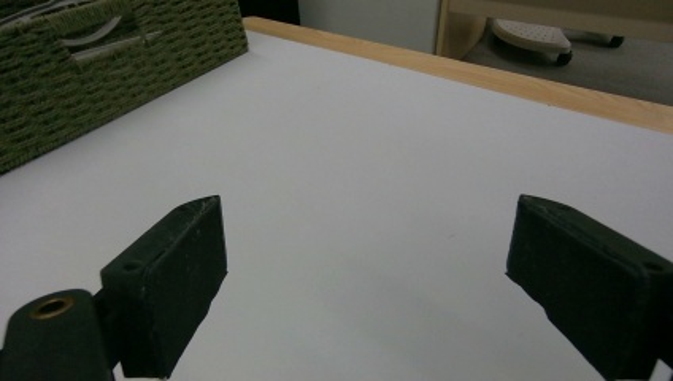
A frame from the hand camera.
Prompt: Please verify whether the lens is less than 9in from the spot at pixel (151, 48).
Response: no

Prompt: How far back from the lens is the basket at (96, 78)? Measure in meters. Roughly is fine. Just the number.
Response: 0.39

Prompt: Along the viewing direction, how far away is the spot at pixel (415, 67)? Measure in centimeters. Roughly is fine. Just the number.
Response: 48

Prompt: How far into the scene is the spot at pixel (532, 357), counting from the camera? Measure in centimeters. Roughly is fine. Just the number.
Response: 20

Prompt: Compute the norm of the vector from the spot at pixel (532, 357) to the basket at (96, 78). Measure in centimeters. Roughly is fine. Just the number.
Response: 48

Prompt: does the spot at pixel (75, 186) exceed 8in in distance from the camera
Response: yes

